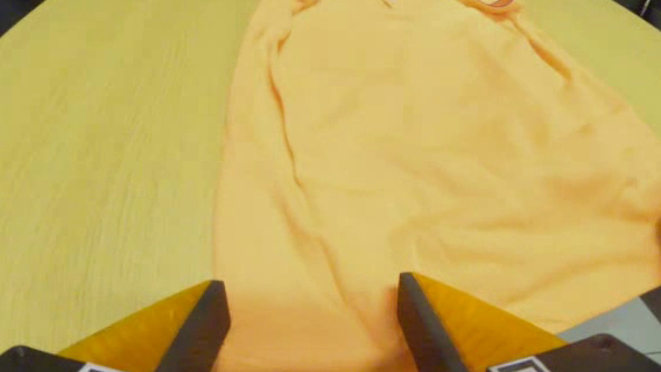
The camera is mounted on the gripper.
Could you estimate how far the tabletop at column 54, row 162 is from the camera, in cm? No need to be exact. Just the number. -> 21
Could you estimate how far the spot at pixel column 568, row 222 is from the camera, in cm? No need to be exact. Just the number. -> 21
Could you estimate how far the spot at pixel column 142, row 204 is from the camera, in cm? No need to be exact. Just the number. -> 20
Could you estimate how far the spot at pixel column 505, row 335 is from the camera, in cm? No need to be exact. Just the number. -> 10
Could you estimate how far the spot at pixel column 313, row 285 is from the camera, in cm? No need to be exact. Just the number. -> 18
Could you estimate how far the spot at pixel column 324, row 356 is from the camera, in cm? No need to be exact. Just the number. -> 15
